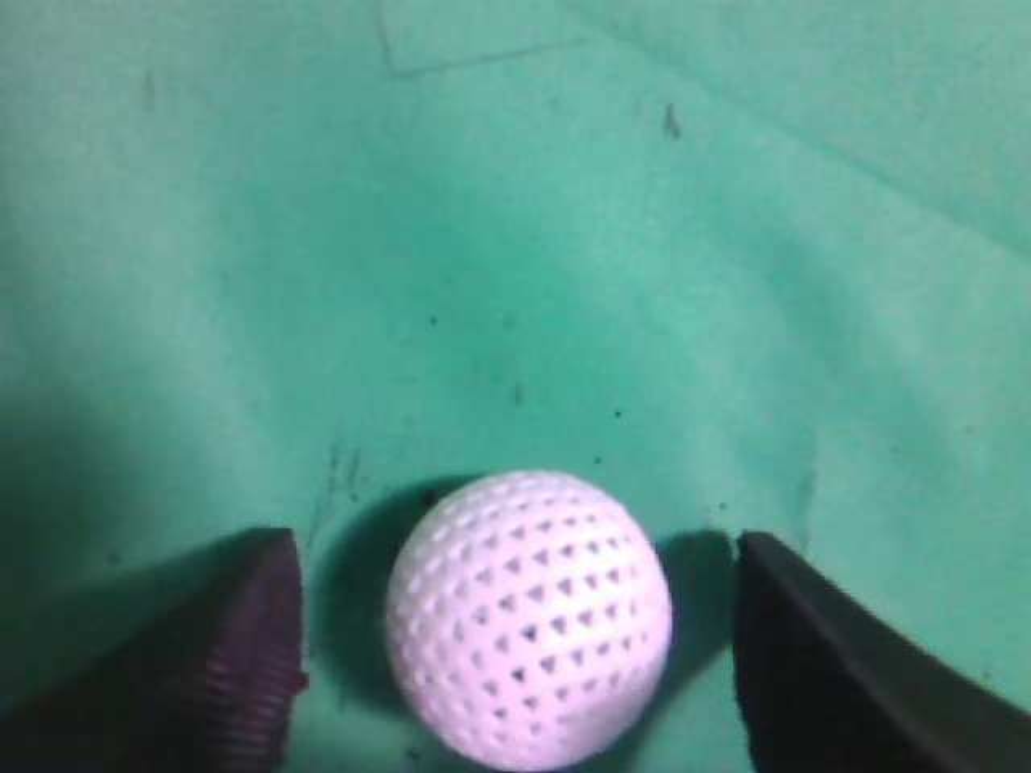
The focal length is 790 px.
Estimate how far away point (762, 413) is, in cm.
13.5
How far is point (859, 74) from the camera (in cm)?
12.8
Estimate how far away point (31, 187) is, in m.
0.125
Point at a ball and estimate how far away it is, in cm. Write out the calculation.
Position in the image: (527, 615)
Endpoints: (393, 666), (665, 575)
Span in pixels = sqrt((665 - 393)^2 + (666 - 575)^2) = 287 px
Real span ≈ 4.0 cm
Depth = focal length * real span / span in pixels = 790 * 4.0 / 287 = 11.0 cm
